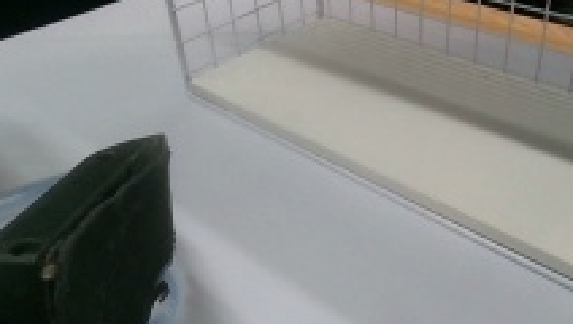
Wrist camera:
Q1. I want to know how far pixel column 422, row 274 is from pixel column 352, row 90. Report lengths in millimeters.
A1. About 171 mm apart.

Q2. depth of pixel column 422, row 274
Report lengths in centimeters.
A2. The camera is 29.5 cm from pixel column 422, row 274.

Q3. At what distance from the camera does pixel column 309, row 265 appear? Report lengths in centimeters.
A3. 30.9 cm from the camera.

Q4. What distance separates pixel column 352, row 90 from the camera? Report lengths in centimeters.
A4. Close to 42.5 cm.

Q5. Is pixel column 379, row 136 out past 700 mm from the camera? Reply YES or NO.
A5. NO

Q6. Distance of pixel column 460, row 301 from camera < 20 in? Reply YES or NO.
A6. YES

